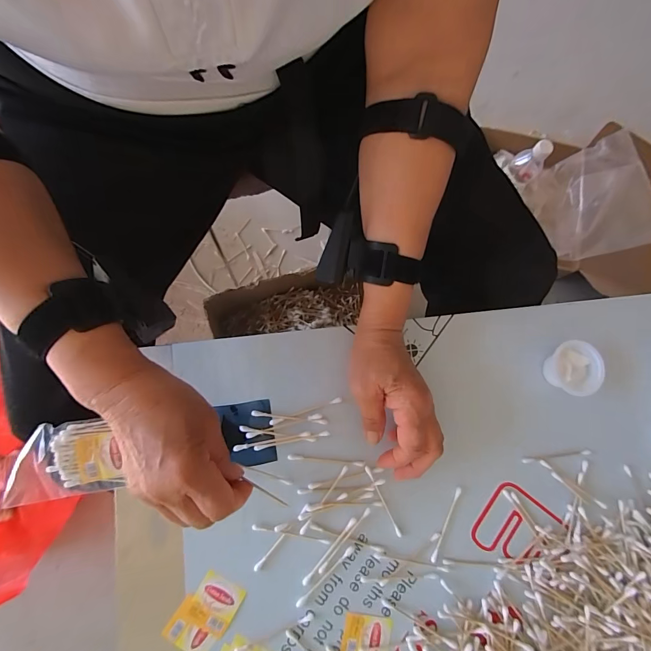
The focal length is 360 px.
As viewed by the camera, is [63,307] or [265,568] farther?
[265,568]

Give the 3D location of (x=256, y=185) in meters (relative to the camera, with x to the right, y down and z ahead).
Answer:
(-0.079, -0.161, 0.427)

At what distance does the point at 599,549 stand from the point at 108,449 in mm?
462

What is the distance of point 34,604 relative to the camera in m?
0.66

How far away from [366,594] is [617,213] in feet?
3.01

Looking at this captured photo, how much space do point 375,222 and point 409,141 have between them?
0.06 meters

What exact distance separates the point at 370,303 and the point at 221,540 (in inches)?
9.96

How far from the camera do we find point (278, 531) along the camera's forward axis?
0.32 metres

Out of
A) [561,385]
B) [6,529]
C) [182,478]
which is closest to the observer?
[182,478]

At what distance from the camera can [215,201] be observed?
0.37 meters

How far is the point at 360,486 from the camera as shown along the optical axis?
0.33m

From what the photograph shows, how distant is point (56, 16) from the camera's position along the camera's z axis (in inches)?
6.65

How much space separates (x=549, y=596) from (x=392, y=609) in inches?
5.96

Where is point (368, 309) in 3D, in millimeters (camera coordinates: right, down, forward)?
(39, -13, 315)

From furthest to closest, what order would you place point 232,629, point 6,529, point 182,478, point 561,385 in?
1. point 6,529
2. point 561,385
3. point 232,629
4. point 182,478

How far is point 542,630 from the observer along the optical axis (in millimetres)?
301

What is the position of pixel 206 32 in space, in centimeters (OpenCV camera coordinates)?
(-5.8, -14.4, 18.8)

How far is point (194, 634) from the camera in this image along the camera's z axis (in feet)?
0.98

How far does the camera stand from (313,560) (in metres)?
0.31

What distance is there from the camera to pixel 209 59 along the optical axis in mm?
202

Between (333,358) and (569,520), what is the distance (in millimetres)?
282

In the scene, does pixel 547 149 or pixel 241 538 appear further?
pixel 547 149

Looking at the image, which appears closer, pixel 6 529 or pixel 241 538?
pixel 241 538
